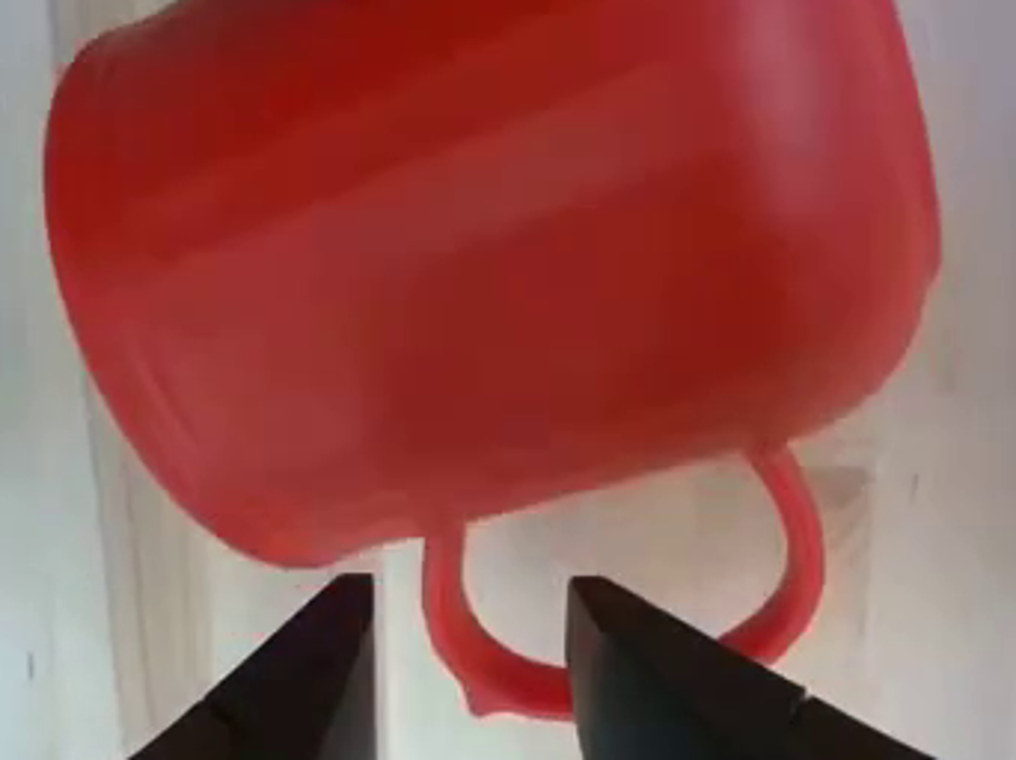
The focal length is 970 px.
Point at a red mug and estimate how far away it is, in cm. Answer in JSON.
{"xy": [488, 185], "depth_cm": 9.5}
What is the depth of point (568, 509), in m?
0.180
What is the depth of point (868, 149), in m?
0.089
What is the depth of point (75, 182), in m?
0.109
